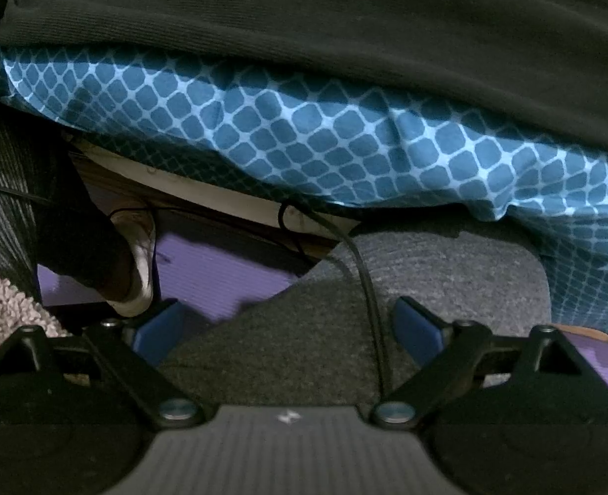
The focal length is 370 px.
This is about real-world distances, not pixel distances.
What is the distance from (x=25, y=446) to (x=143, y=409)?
2.4cm

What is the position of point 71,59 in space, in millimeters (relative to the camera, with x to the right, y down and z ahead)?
(-125, -99, 151)

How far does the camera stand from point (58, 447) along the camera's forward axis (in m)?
0.042

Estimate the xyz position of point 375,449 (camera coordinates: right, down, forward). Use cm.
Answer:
(1.1, 3.1, 5.1)

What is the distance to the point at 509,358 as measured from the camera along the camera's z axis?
8.4 centimetres

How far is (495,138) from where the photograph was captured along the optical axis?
0.129m

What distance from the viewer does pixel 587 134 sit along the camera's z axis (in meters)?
0.114

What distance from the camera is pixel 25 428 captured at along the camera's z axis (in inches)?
1.72

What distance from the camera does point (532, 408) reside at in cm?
5.4

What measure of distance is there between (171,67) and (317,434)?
0.161 meters

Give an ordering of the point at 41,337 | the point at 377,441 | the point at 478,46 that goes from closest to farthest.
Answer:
the point at 377,441, the point at 41,337, the point at 478,46

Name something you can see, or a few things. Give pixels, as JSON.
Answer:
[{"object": "black cable", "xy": [368, 284]}, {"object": "purple mat", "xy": [215, 273]}]

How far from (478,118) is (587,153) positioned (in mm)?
55

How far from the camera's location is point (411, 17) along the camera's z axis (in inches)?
5.12

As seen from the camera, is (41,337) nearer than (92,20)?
Yes

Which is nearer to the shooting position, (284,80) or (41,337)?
(41,337)

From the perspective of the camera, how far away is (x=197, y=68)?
0.489ft

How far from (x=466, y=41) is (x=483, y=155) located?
0.163 ft
